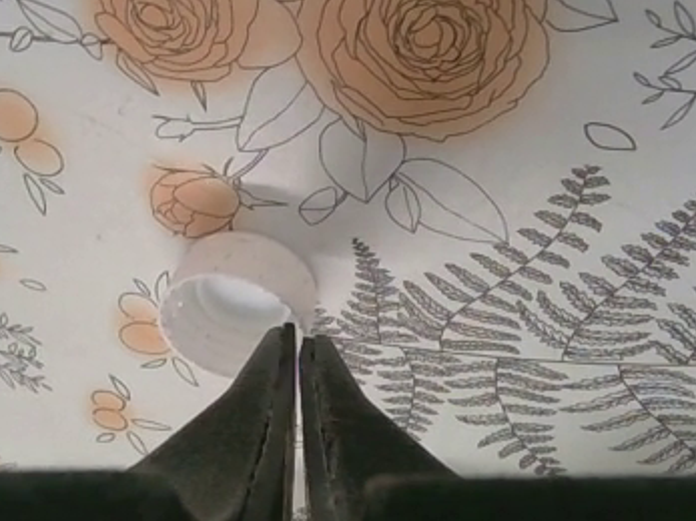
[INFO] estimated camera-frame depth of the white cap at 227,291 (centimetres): 16.6
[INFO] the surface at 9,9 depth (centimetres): 13.2
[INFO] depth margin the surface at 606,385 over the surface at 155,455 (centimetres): 8.6
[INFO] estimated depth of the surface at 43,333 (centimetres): 18.8
